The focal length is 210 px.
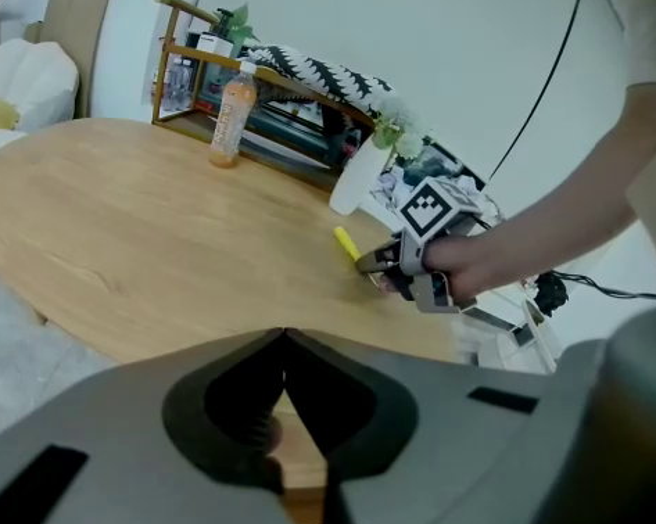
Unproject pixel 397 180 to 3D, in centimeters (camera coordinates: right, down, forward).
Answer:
(37.4, -41.2, 104.3)

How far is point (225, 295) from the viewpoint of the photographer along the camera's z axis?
220mm

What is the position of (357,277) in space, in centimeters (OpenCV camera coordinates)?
(5.1, 2.8, 37.2)

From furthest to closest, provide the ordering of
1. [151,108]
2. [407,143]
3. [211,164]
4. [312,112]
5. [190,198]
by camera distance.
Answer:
[312,112] > [151,108] > [211,164] > [407,143] > [190,198]

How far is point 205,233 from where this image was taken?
257 millimetres

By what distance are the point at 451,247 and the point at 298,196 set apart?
35.4 cm

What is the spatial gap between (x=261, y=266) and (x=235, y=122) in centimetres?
29.3

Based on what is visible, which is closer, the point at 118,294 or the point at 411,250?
the point at 118,294

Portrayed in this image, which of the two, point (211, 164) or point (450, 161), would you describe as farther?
point (450, 161)

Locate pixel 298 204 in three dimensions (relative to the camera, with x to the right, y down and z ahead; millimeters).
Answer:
(-62, -126, 442)

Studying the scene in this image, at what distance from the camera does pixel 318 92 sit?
0.375 m

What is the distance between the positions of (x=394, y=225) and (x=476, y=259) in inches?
31.97

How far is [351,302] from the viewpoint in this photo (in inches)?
12.74

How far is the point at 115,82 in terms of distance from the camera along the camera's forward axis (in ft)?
1.347

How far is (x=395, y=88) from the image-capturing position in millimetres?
736

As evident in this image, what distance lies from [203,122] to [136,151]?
0.386 metres

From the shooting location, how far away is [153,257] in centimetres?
19.1

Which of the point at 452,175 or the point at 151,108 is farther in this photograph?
the point at 452,175

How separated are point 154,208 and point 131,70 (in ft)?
2.992

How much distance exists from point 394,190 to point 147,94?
1.223 meters

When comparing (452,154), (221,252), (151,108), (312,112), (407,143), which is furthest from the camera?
(312,112)

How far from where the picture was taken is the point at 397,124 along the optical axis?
33.7cm

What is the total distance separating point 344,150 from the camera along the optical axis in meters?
0.853
